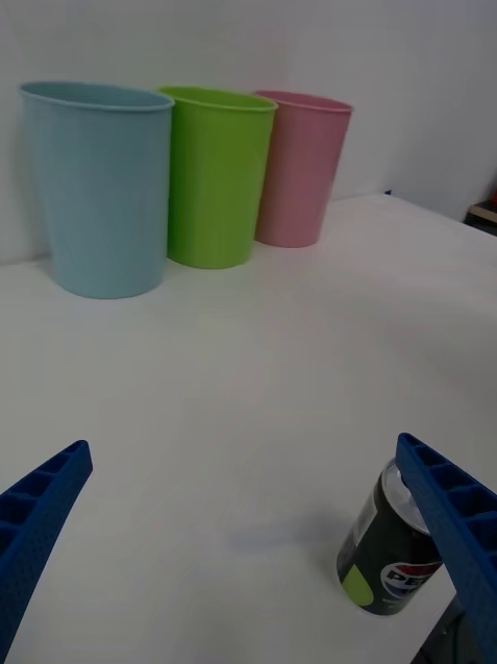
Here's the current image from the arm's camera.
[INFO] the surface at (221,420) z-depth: 0.385 meters
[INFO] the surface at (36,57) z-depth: 0.467 meters
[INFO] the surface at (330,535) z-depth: 0.305 meters
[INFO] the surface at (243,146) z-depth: 0.527 meters
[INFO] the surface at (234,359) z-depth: 0.460 meters
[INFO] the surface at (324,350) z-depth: 0.493 meters
